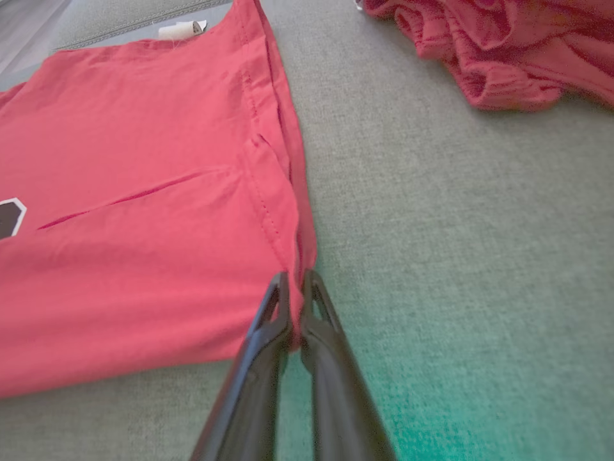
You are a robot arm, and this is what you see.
distance from the surface at x=401, y=154 to the surface at x=570, y=303? In cm, please. Reply in plain English.
=> They're about 8.4 centimetres apart.
distance from the jersey located at x=106, y=256 to the surface at x=543, y=234? In cm, please. Reply in plain English.
=> They're about 17.2 centimetres apart.
distance from the surface at x=103, y=344 to the surface at x=270, y=211? In cm, please. Reply in plain English.
=> They're about 8.0 centimetres apart.
distance from the surface at x=613, y=104 to the surface at x=337, y=298? In cm, please. Reply in plain English.
=> They're about 15.1 centimetres apart.
